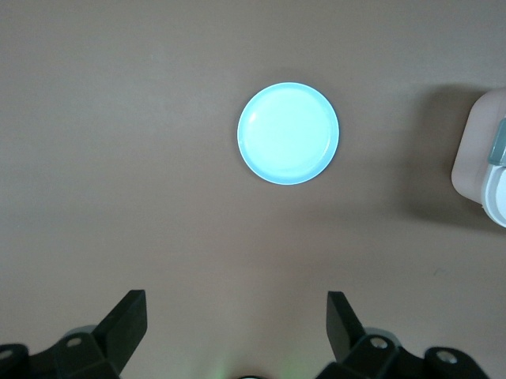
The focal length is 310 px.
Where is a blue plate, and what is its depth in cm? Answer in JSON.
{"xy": [288, 124], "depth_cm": 57.1}
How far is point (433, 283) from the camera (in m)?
0.62
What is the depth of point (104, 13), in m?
0.56
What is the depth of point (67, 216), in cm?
64.4
